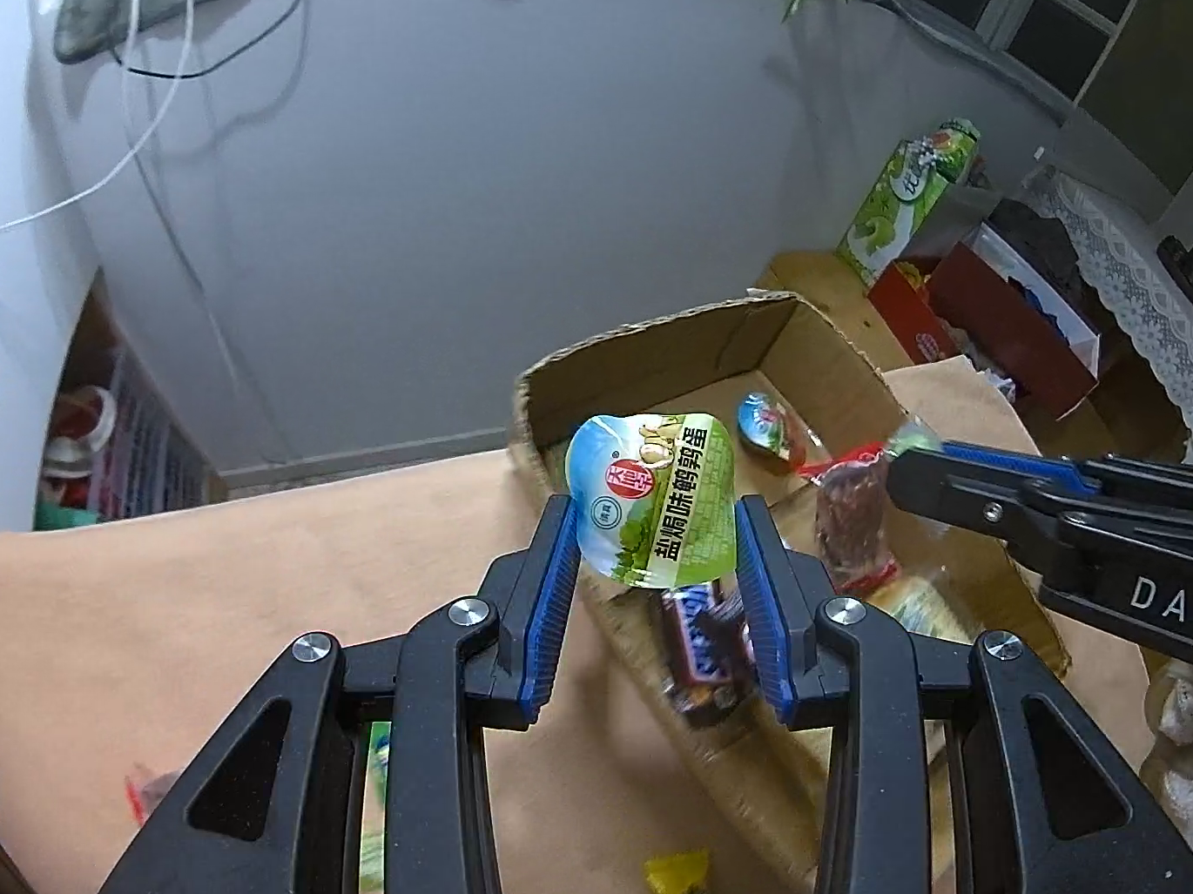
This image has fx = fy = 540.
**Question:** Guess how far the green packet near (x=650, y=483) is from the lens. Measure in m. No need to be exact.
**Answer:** Approx. 0.11 m.

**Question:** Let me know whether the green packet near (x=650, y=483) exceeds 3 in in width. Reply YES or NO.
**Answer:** NO.

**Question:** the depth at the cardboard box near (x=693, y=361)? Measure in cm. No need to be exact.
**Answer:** Approx. 27 cm.

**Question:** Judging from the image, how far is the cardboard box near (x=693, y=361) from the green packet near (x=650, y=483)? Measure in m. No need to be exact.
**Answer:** Approx. 0.17 m.

